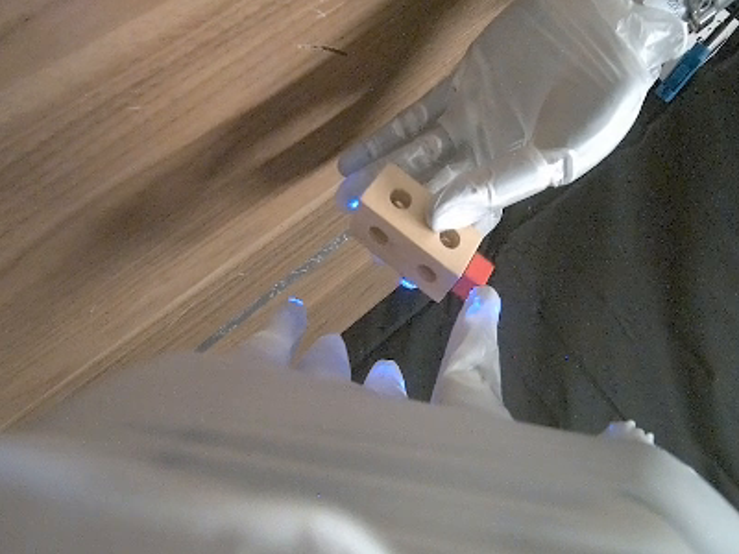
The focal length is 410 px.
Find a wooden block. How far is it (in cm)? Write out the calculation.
Location: (429, 255)
Edge pixels: (365, 194), (462, 270)
Size in pixels = √((462 - 365)² + (270 - 194)²) = 123 px
Actual size ≈ 6.6 cm
Depth = focal length · actual size / size in pixels = 410 · 6.6 / 123 = 22.0 cm
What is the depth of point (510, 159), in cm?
22.4
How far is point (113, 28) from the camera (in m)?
0.17
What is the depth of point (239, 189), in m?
0.28
